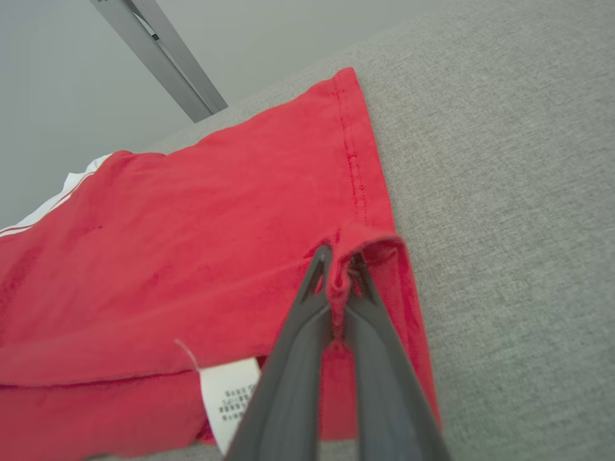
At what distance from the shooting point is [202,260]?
0.560ft

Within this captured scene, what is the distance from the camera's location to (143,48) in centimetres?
51.8

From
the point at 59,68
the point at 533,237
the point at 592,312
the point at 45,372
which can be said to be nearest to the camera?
the point at 592,312

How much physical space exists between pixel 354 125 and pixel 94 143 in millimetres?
622

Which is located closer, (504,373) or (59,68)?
(504,373)

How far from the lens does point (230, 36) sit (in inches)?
20.59

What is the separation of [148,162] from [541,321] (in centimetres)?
27.2

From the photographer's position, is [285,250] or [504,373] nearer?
[504,373]

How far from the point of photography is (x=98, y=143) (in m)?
0.622

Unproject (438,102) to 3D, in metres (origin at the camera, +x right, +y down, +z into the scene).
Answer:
(0.077, -0.076, 0.182)

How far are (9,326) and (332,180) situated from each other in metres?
0.239

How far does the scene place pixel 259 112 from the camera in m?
0.268

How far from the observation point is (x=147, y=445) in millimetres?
130

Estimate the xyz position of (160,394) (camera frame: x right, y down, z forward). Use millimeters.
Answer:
(-60, 67, 130)

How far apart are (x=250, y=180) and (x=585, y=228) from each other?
0.167 m

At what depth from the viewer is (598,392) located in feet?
0.281

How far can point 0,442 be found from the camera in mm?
155

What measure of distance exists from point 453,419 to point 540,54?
20.2 centimetres

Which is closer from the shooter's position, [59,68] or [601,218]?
[601,218]

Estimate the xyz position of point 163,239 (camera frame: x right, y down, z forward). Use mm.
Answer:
(-87, 6, 195)

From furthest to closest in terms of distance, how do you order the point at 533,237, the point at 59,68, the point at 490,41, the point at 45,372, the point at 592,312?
the point at 59,68
the point at 490,41
the point at 45,372
the point at 533,237
the point at 592,312

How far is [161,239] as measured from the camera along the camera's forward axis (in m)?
0.196
